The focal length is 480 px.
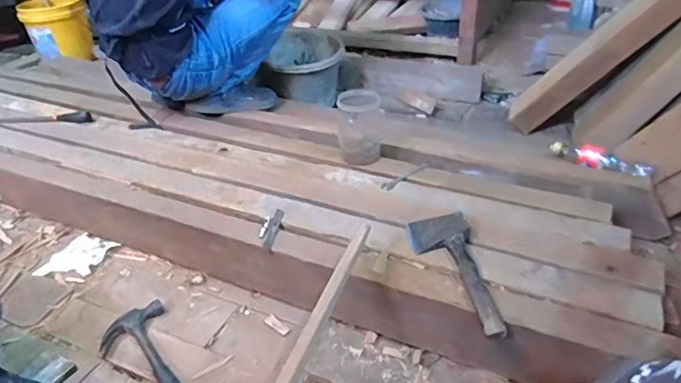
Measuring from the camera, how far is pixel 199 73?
1300 mm

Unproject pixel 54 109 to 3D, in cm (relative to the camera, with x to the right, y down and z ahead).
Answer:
(-92.8, -26.9, 156.8)

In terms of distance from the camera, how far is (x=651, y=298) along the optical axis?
77.2 cm

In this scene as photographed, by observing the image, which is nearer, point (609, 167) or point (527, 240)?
point (527, 240)

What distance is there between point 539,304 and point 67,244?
1067 millimetres

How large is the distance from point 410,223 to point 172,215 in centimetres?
49.6

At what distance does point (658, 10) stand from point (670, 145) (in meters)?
0.348

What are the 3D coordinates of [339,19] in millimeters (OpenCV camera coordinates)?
(-6, -838, 2313)

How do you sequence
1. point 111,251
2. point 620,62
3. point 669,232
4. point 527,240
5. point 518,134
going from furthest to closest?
1. point 518,134
2. point 620,62
3. point 111,251
4. point 669,232
5. point 527,240

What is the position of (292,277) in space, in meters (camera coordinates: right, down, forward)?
(-0.092, 0.164, 0.934)

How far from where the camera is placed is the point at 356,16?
2.524 meters

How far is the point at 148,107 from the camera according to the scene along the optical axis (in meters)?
1.560

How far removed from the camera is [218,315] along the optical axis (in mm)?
969

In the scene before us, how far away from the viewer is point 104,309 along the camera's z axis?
3.272ft

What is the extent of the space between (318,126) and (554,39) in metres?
1.033

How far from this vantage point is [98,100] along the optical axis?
160.3 centimetres

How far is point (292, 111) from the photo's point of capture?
146.0 centimetres

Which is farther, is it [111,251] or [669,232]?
[111,251]

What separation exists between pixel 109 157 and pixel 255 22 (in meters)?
0.529

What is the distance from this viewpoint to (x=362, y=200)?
1.041 meters

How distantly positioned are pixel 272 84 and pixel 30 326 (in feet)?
3.404

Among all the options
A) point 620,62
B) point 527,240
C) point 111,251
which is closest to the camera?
point 527,240
